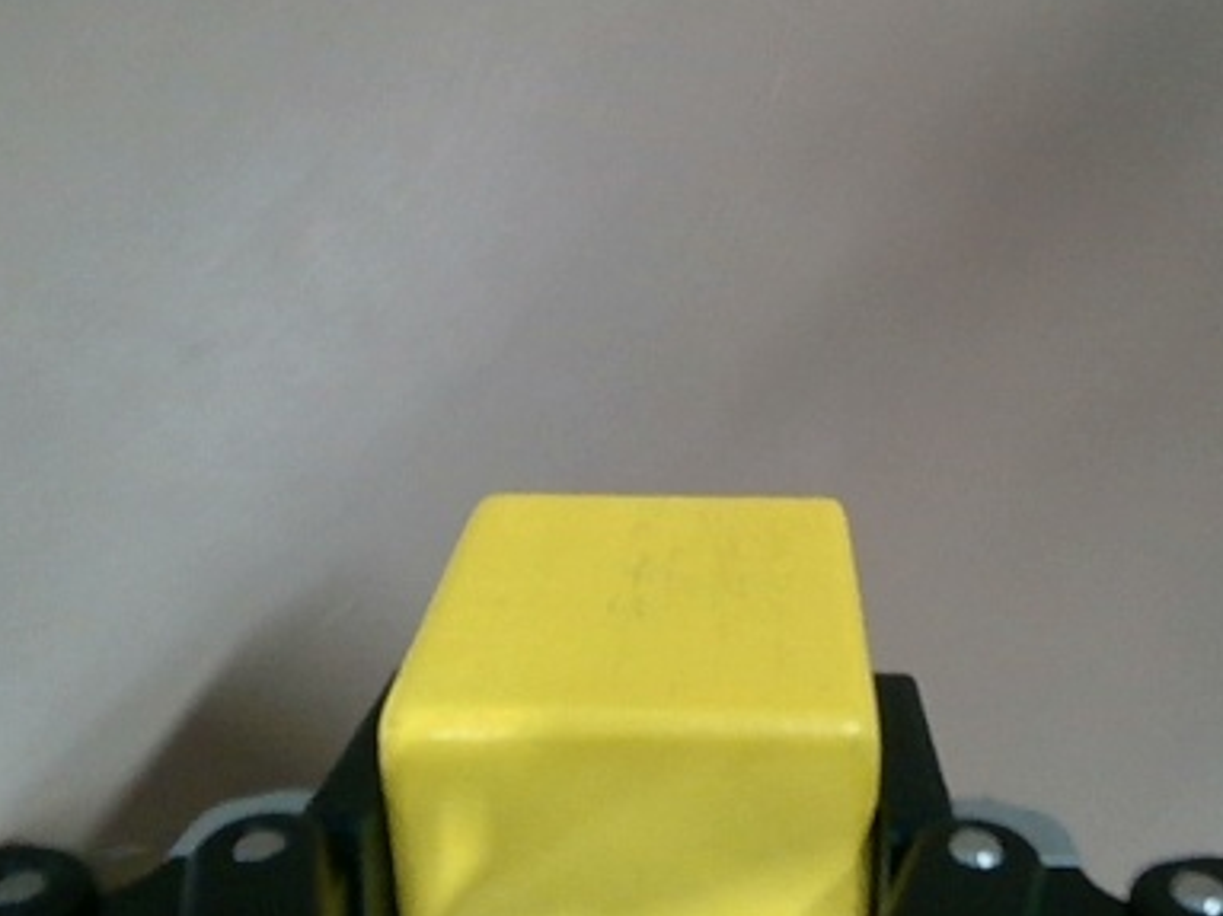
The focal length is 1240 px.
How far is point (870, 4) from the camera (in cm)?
47.1
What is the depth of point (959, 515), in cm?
50.5
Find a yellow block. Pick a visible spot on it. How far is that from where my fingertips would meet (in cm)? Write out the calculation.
Where the fingertips would meet: at (661, 742), depth ~ 16.4 cm
Yellow block: at (630, 716), depth ~ 11.5 cm
Forward = object depth - fingertip depth = 11.5 - 16.4 = -4.9 cm
Right of the fingertips ~ 0.0 cm
Down from the fingertips ~ -2.0 cm
Straight-line distance = sqrt(forward**2 + right**2 + down**2) = sqrt((-4.9)**2 + 0.0**2 + (-2.0)**2) = 5.3 cm
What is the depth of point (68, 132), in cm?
46.4
